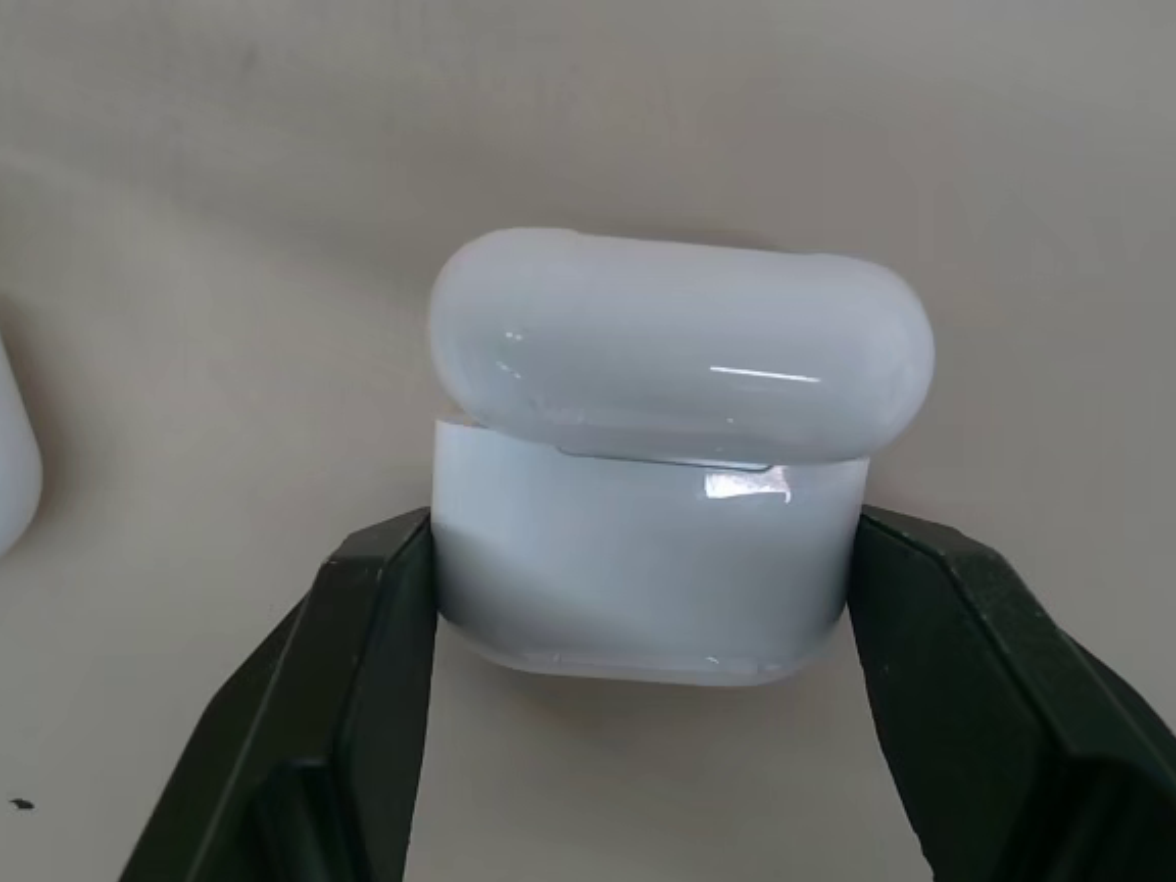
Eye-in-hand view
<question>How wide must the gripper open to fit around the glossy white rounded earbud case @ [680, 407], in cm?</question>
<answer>~5cm</answer>
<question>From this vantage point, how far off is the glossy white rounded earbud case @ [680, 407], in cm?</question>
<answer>~8cm</answer>
